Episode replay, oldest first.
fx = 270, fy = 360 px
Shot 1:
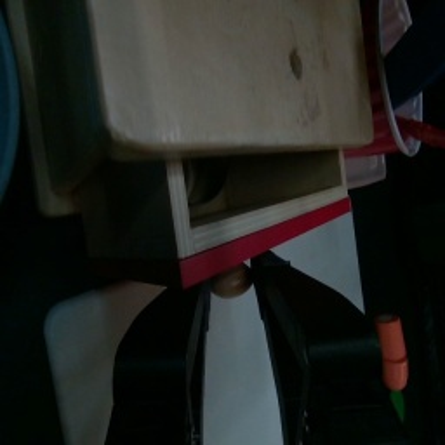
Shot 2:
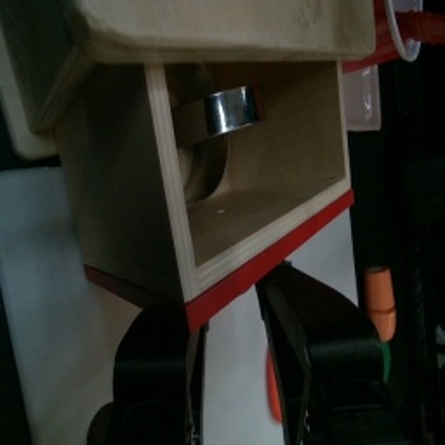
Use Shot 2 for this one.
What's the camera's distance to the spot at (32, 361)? about 0.141 m
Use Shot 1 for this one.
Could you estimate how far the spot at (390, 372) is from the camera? about 0.504 m
